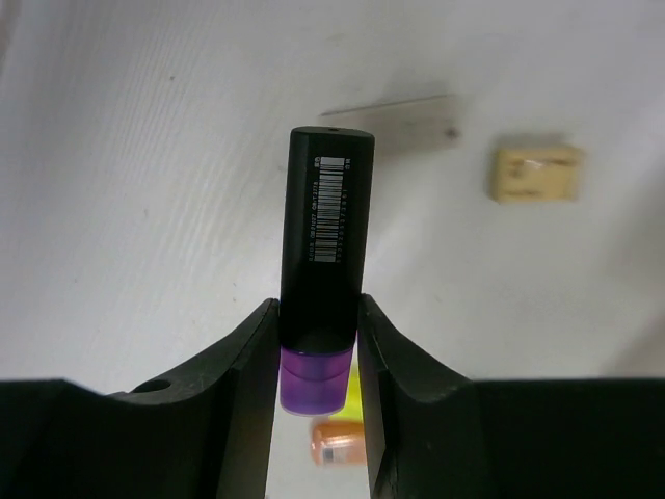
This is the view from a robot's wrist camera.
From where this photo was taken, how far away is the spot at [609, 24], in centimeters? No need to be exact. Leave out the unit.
17
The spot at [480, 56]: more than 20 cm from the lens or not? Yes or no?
No.
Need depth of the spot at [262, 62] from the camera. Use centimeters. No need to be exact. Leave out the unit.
17
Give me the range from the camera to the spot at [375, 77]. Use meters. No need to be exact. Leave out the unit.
0.17
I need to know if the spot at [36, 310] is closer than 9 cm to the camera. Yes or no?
No.
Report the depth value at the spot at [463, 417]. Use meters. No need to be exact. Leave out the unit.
0.03
